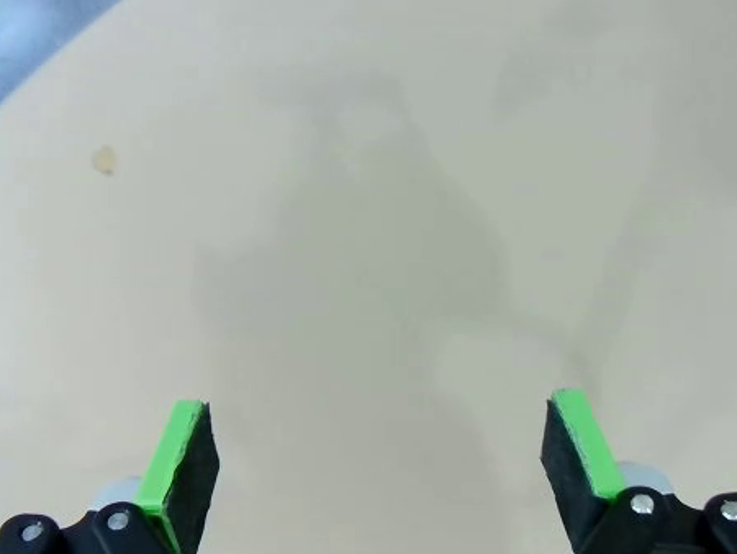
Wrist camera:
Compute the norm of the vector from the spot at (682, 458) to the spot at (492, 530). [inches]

4.2in.

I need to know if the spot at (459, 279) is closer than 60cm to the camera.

Yes.

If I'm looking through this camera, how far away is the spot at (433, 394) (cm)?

29.6cm.

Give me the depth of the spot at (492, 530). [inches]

11.2in.

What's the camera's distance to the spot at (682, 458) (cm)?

27.2cm.

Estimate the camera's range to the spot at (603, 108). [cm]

29.6cm.

